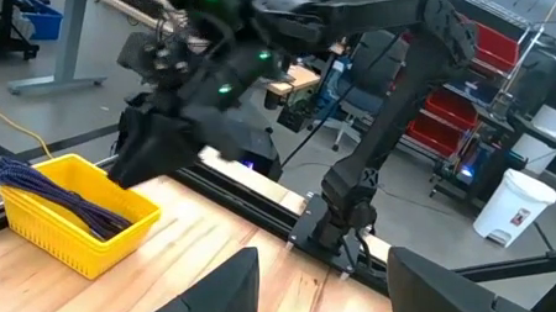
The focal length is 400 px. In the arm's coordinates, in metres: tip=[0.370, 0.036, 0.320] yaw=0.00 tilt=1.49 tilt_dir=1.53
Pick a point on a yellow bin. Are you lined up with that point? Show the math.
Yellow bin: at (77, 238)
Where the gripper would land if lowered vertically: below the picture
Offset right in the picture ~ -0.155 m
Offset up in the picture ~ 0.286 m
Picture right, in the arm's axes = (cos(yaw), sin(yaw)) = (cos(0.00), sin(0.00)) = (1.000, 0.000)
Picture up, in the arm's axes = (-sin(yaw), cos(yaw)) = (0.000, 1.000)
Move = offset right * picture right + offset up * picture up = -0.155 * (1.000, 0.000) + 0.286 * (0.000, 1.000) = (-0.155, 0.286) m
Target = tip + move = (0.370, 0.036) + (-0.155, 0.286) = (0.215, 0.322) m
Distance to move = sqrt((-0.155)**2 + 0.286**2) = 0.325 m
Lined up (within 0.02 m)? 0.325 >= 0.02, so no
